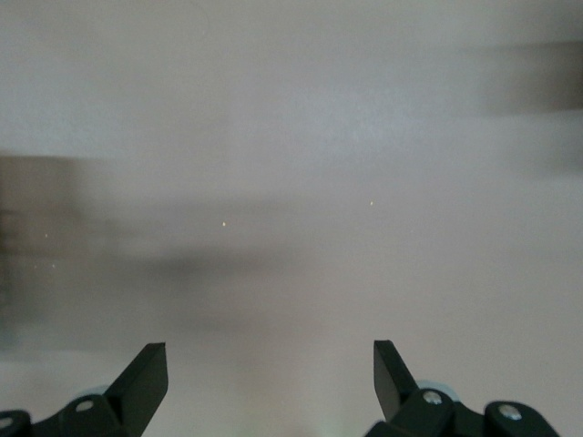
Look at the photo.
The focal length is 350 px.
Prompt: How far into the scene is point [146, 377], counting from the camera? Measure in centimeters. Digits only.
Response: 13.1

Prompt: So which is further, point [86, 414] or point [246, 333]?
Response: point [246, 333]

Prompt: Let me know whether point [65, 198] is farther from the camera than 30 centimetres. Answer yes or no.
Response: yes

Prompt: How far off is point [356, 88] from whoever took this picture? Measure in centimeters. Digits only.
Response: 54.5

